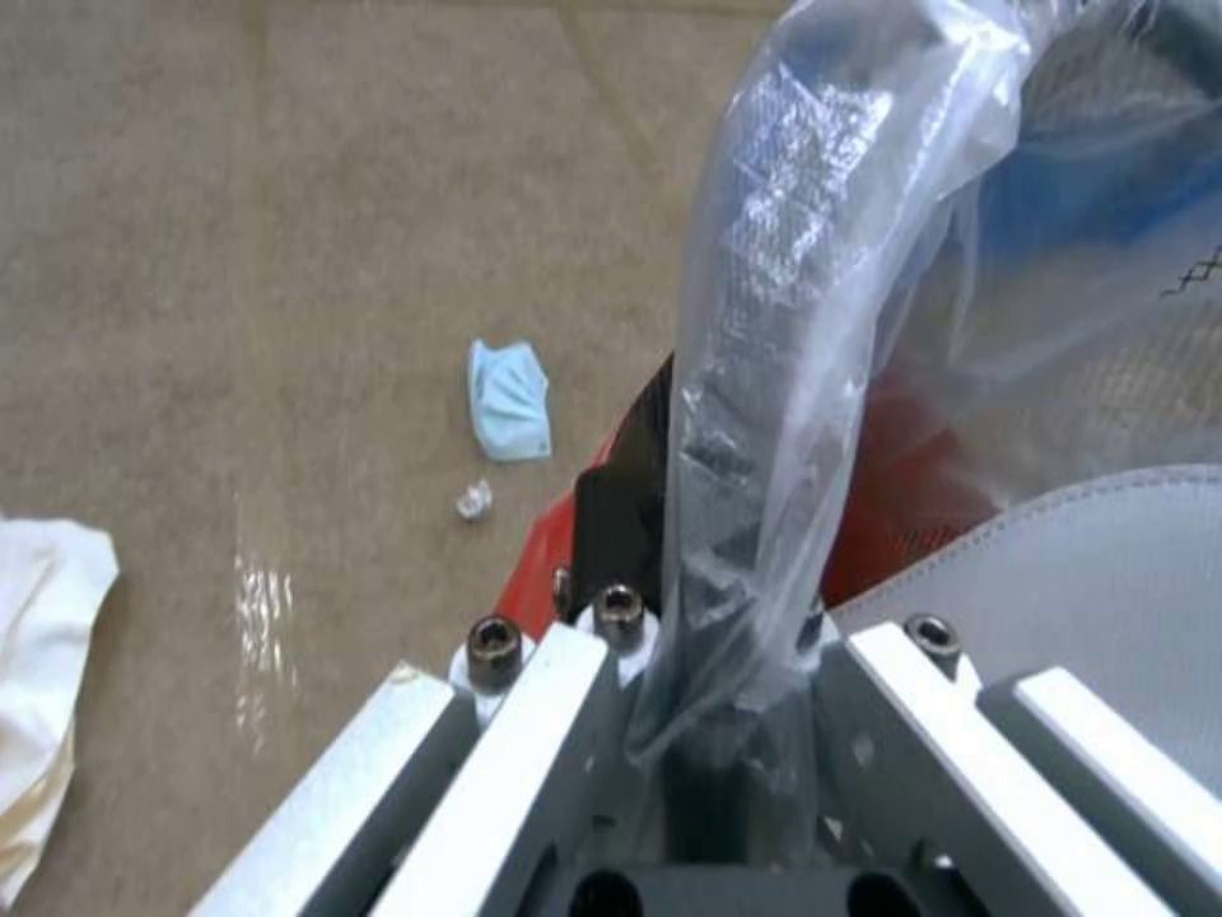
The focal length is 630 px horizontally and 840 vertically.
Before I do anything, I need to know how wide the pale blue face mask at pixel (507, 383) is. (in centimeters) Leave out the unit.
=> 8.1
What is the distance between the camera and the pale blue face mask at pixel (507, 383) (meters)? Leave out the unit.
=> 0.639
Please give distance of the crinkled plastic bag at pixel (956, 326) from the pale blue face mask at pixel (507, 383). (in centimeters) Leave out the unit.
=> 51.2
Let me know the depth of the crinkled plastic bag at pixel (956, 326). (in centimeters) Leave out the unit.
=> 17.0
